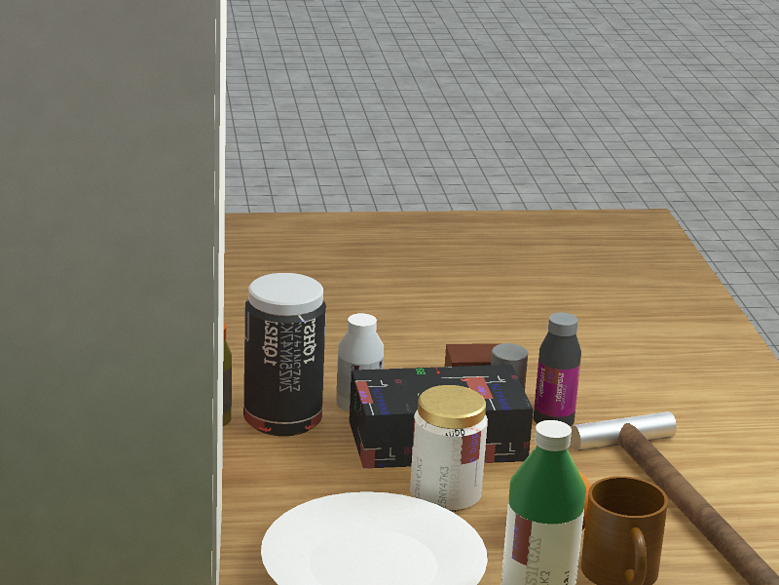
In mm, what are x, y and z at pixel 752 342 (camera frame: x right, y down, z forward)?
(424, 59, 2093)

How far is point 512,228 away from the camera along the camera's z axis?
93.40 inches

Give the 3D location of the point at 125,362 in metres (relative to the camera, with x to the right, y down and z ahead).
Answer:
(-0.202, 0.053, 1.366)

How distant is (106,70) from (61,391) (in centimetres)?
26.1

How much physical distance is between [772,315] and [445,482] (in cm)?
208.8

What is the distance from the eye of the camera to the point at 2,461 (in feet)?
4.578

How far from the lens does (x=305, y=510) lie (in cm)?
168.3

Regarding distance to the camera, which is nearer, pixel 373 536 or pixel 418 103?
pixel 373 536

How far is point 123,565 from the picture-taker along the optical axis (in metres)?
1.443

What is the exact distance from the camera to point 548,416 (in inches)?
73.89

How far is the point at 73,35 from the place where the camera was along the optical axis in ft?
4.118

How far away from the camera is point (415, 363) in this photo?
2004mm

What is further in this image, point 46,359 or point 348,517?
point 348,517

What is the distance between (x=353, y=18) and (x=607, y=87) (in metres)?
0.909

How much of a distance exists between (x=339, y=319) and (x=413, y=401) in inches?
12.79

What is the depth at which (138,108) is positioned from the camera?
1.281 metres

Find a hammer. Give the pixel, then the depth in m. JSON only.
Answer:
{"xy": [674, 485], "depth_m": 1.745}

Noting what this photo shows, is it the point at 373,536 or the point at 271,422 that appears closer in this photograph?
the point at 373,536
